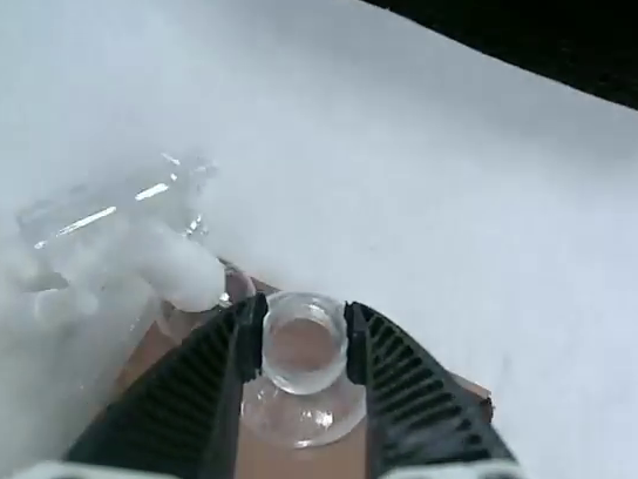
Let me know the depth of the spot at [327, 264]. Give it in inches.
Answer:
About 13.0 inches
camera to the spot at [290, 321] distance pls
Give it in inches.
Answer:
About 5.8 inches
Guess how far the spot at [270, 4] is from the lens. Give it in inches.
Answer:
About 16.9 inches
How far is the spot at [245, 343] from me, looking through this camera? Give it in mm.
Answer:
About 125 millimetres
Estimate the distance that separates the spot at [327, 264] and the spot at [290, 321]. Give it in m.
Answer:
About 0.183 metres
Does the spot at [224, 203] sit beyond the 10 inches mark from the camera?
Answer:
Yes
